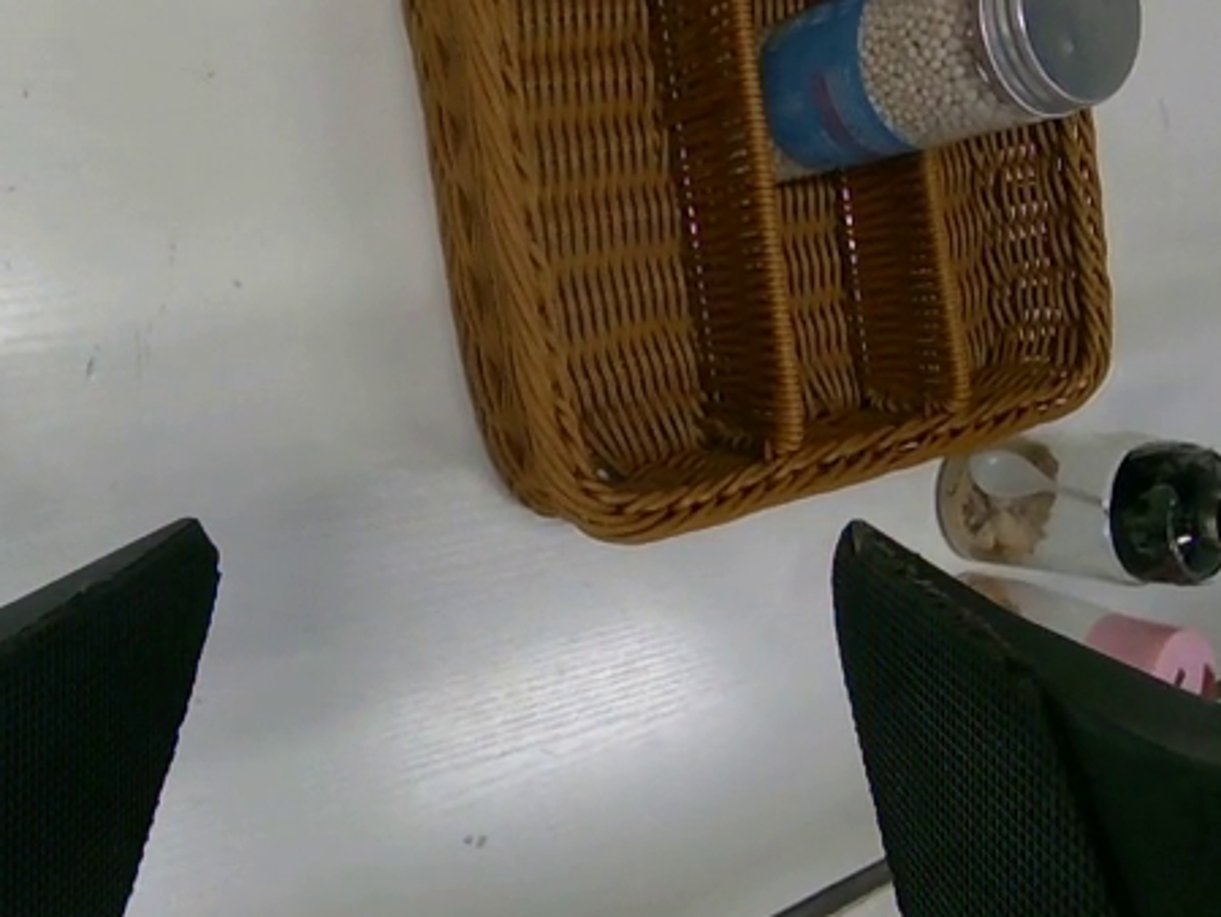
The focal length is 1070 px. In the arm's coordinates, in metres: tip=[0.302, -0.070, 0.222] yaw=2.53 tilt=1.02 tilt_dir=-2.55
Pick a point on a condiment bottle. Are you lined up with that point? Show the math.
Condiment bottle: at (1013, 28)
Spot straight below the gripper: (198, 488)
Error right in the picture ≈ 0.185 m
Error up in the picture ≈ 0.130 m
Picture right, in the arm's axes = (cos(yaw), sin(yaw)) = (cos(2.53), sin(2.53)) = (-0.819, 0.574)
Picture up, in the arm's axes = (-sin(yaw), cos(yaw)) = (-0.574, -0.819)
Move = error right × picture right + error up × picture up = 0.185 × (-0.819, 0.574) + 0.130 × (-0.574, -0.819) = (-0.226, 0.000) m
Goal = tip + move = (0.302, -0.070) + (-0.226, 0.000) = (0.076, -0.070) m
Length of the move = √((-0.226)² + 0.000²) = 0.226 m
Lined up (within 0.02 m)? 0.226 ≥ 0.02, so no
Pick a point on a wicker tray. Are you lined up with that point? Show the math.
Wicker tray: at (701, 340)
Spot straight below the gripper: (198, 488)
Error right in the picture ≈ 0.189 m
Error up in the picture ≈ 0.056 m
Picture right, in the arm's axes = (cos(yaw), sin(yaw)) = (cos(2.53), sin(2.53)) = (-0.819, 0.574)
Picture up, in the arm's axes = (-sin(yaw), cos(yaw)) = (-0.574, -0.819)
Move = error right × picture right + error up × picture up = 0.189 × (-0.819, 0.574) + 0.056 × (-0.574, -0.819) = (-0.187, 0.063) m
Goal = tip + move = (0.302, -0.070) + (-0.187, 0.063) = (0.115, -0.007) m
Length of the move = √((-0.187)² + 0.063²) = 0.197 m
Lined up (within 0.02 m)? 0.197 ≥ 0.02, so no
